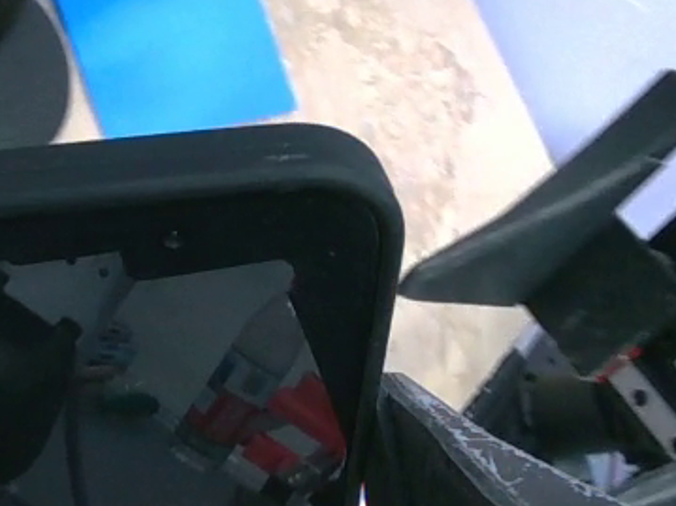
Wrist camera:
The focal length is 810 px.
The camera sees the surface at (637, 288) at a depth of 30.1 centimeters.
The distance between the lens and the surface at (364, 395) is 12.3 centimeters.
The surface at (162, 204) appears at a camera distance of 9.5 centimeters.
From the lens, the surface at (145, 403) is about 11.4 centimeters away.
